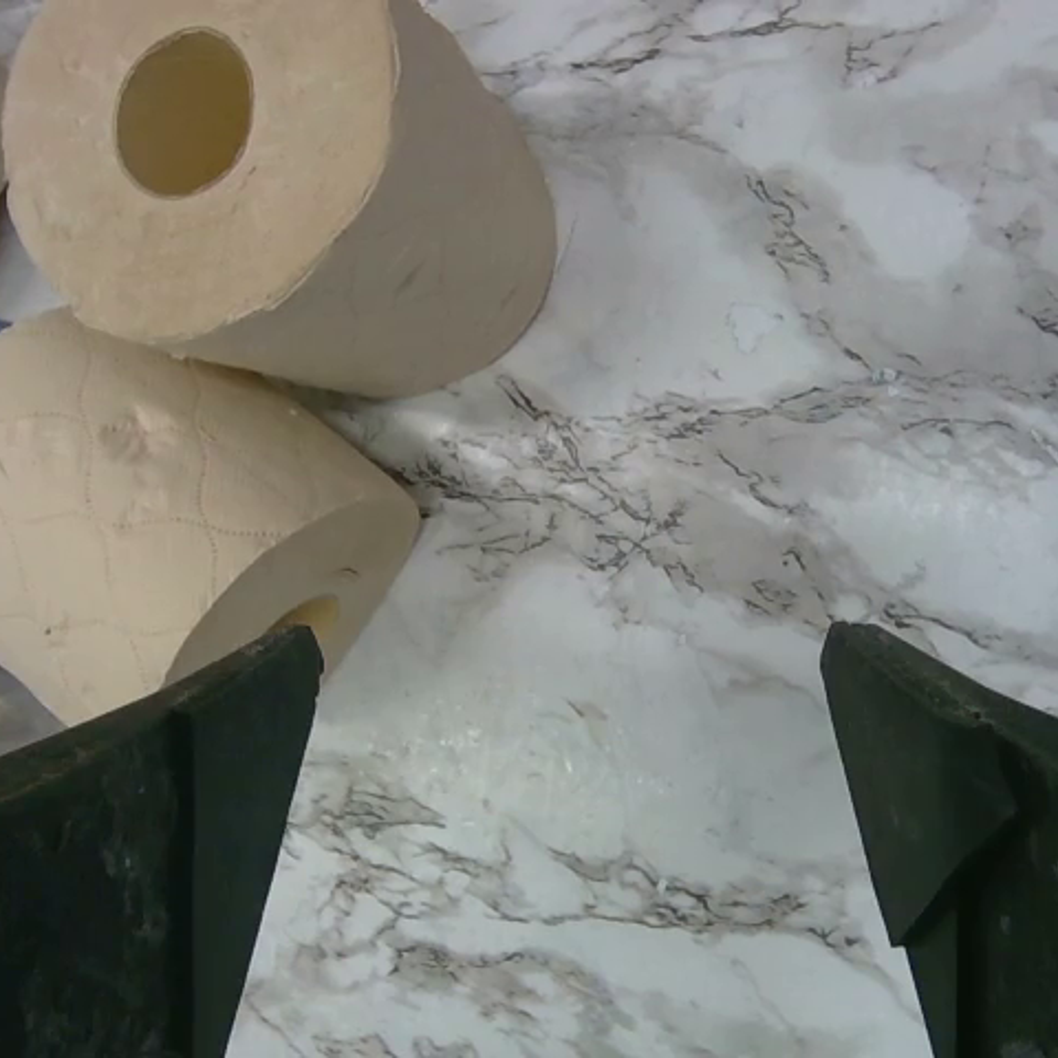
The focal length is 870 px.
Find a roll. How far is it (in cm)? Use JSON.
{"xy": [294, 192], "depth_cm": 19.6}
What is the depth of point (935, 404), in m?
0.26
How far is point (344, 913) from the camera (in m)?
0.31
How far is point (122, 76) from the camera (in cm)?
21.1
